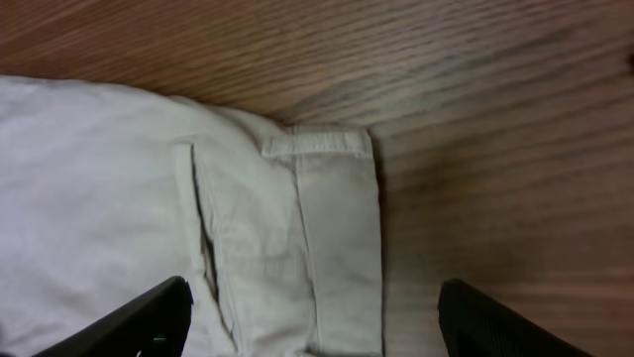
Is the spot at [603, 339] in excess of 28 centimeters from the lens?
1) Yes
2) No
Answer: 2) No
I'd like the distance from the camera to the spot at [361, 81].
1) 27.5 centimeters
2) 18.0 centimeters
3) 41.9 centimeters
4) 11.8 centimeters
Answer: 2) 18.0 centimeters
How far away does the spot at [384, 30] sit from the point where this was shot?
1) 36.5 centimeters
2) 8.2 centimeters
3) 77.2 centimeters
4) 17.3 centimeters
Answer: 4) 17.3 centimeters
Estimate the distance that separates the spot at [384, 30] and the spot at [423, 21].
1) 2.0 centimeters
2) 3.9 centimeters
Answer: 1) 2.0 centimeters
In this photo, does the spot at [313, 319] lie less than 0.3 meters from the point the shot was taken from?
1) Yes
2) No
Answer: 1) Yes
